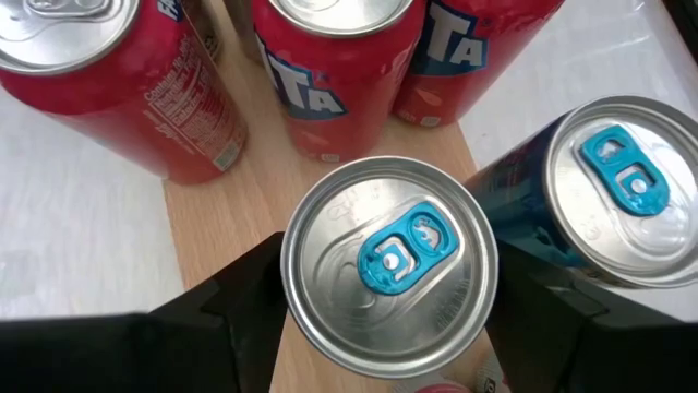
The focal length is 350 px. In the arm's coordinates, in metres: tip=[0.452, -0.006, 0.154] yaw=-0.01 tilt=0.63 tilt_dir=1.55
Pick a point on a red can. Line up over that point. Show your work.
Red can: at (107, 66)
Spot straight below the gripper: (379, 257)
Error right in the image: about -0.085 m
Error up in the image: about 0.056 m
Image right, in the arm's axes = (cos(yaw), sin(yaw)) = (cos(-0.01), sin(-0.01)) = (1.000, -0.010)
Image up, in the arm's axes = (-sin(yaw), cos(yaw)) = (0.010, 1.000)
Move = error right * image right + error up * image up = -0.085 * (1.000, -0.010) + 0.056 * (0.010, 1.000) = (-0.084, 0.057) m
Target = tip + move = (0.452, -0.006) + (-0.084, 0.057) = (0.368, 0.051) m
Distance to move = sqrt((-0.084)^2 + 0.057^2) = 0.102 m
Lined up before moving (within 0.02 m)? 0.102 >= 0.02, so no
